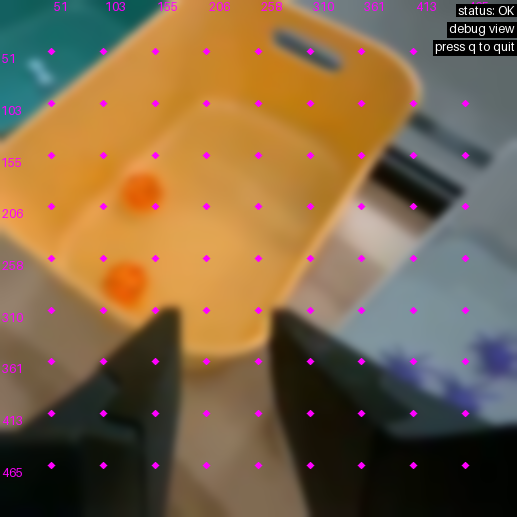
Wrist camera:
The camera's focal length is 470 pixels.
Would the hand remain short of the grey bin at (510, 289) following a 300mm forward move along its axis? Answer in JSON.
{"estimate": false}
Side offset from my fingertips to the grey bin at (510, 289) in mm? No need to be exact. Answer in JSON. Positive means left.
{"left_mm": -176}
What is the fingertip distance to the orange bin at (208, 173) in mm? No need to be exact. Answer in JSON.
{"estimate_mm": 202}
